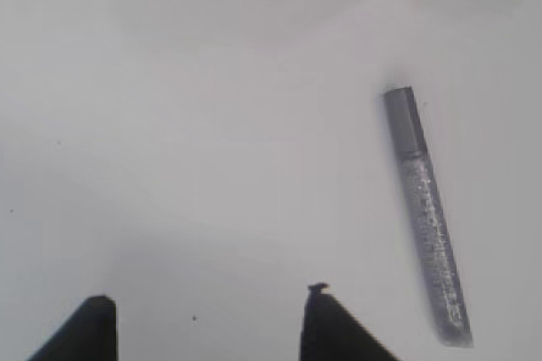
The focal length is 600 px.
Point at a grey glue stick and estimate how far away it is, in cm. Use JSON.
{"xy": [427, 214], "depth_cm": 28.1}
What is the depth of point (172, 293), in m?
0.27
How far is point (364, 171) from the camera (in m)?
0.28
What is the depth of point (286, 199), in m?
0.28
